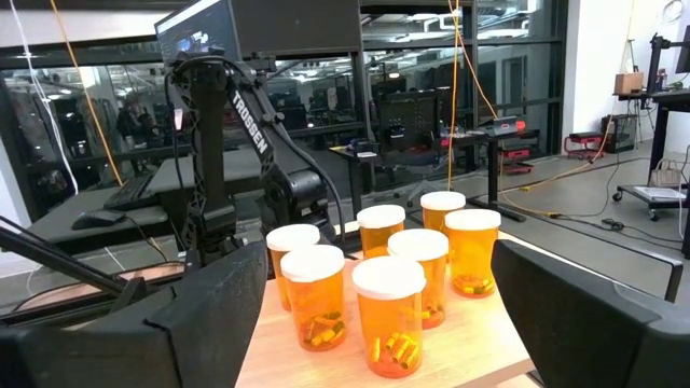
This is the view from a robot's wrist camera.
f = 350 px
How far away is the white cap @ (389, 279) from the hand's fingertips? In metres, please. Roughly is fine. roughly 0.12 m
